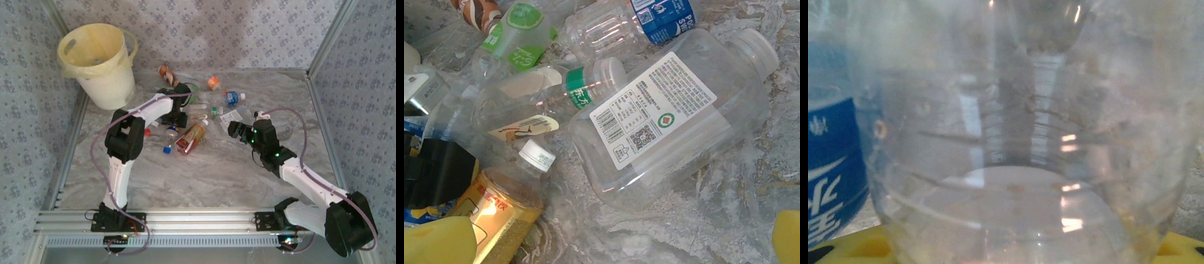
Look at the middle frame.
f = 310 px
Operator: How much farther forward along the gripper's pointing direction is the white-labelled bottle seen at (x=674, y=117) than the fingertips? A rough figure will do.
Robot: Roughly 12 centimeters ahead of the tips.
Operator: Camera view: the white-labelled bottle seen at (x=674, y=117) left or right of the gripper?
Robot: I'm going with right.
